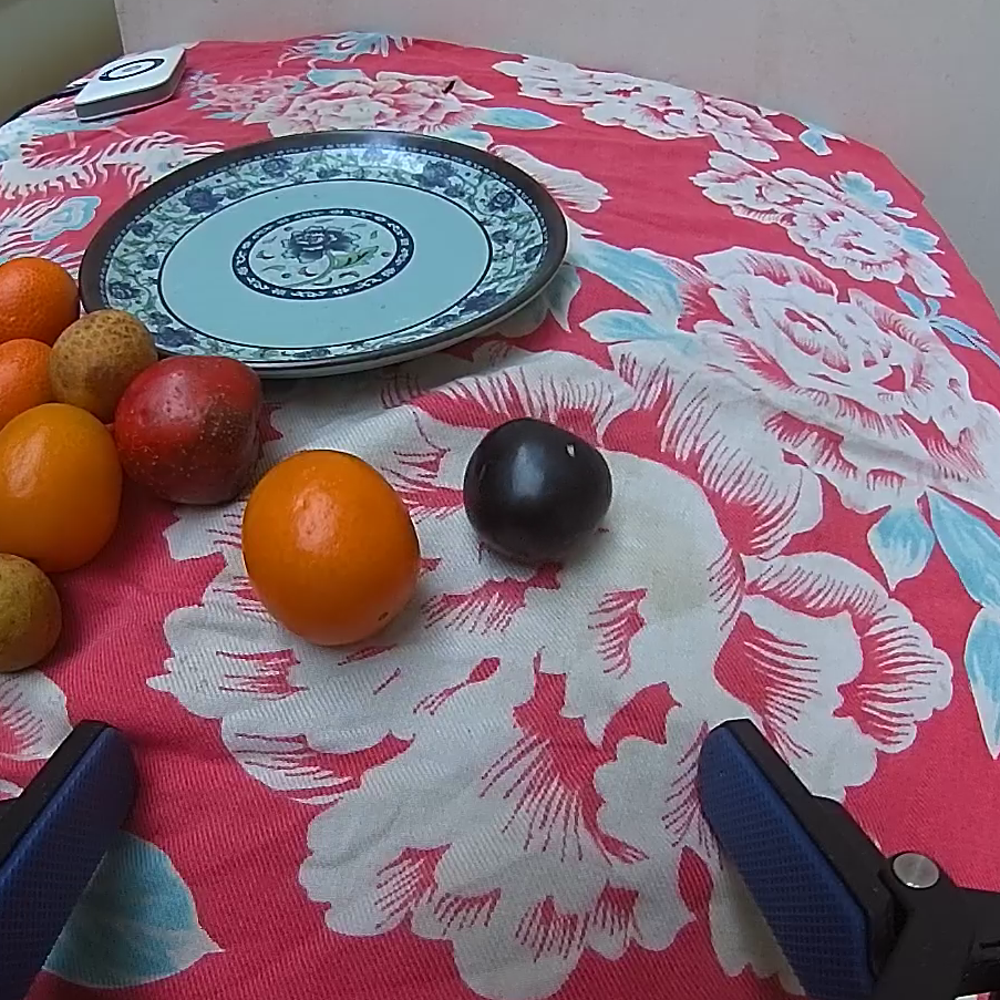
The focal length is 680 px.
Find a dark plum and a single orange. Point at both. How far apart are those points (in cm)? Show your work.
Dark plum: at (536, 490), depth: about 12.2 cm
Single orange: at (331, 548), depth: about 10.7 cm
Difference across the image: about 3.6 cm
Depth difference = 12.2 - 10.7 = 1.5 cm
Distance = sqrt(difference across the image^2 + depth difference^2) = sqrt(3.6^2 + 1.5^2) = 3.9 cm
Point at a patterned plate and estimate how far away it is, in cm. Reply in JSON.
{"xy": [475, 277], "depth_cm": 18.7}
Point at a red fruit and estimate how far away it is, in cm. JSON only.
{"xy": [189, 429], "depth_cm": 12.3}
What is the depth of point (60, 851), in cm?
7.8
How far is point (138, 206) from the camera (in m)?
0.203
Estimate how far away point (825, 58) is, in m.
0.290
